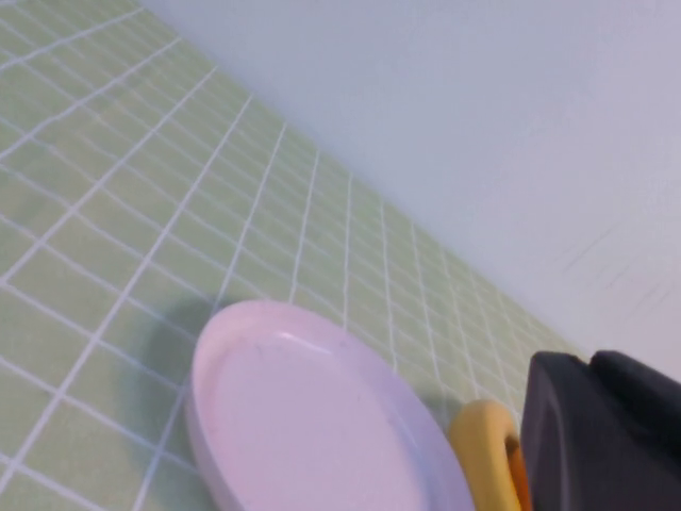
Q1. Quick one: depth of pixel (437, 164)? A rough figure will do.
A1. 75 cm

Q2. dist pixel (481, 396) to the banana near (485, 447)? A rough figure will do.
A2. 14 cm

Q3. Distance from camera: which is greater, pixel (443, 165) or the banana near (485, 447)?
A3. Pixel (443, 165)

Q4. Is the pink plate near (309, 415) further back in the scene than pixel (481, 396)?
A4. Nope

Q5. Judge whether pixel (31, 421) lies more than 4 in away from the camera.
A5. Yep

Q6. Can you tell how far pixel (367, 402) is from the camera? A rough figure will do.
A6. 41 cm

